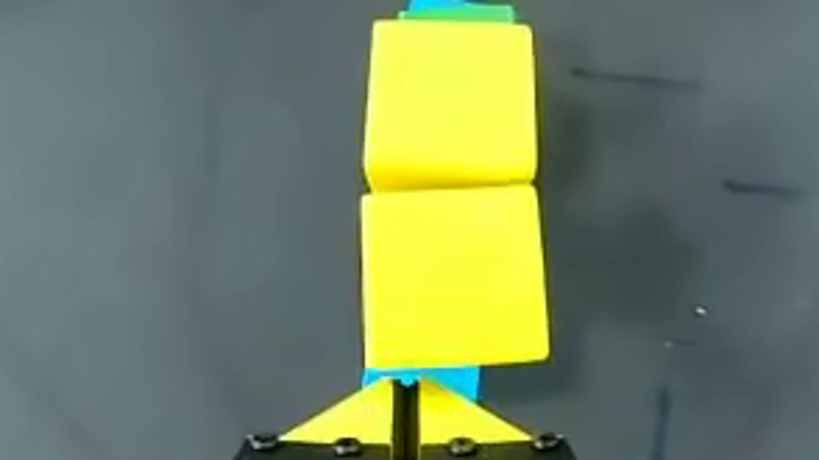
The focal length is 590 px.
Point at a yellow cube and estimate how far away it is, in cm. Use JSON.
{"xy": [449, 257], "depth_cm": 9.6}
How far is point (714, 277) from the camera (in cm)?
18.2
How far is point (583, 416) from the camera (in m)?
0.170
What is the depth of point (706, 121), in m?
0.198
